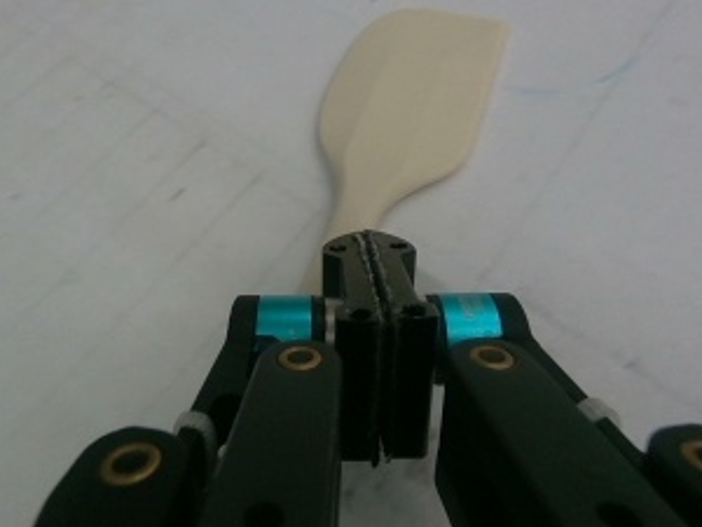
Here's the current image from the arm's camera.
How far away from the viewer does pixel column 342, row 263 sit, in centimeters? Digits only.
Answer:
8.8
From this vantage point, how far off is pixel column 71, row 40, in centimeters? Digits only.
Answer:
15.2
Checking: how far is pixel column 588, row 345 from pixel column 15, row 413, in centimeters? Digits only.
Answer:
12.2
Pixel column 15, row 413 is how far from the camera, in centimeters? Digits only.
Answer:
10.3
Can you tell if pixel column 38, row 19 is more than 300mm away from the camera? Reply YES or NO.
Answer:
NO.
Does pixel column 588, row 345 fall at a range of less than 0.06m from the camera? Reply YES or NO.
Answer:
NO.
